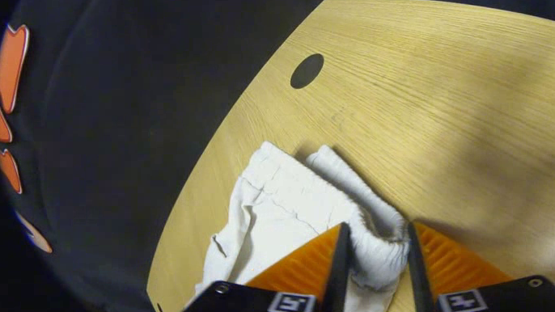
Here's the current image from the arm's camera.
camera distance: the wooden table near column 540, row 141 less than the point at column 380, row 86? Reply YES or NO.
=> YES
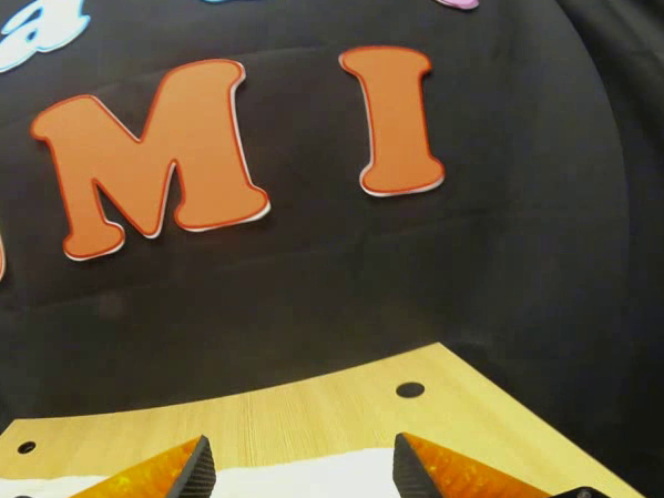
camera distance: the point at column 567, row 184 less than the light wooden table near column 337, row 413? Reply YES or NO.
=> NO
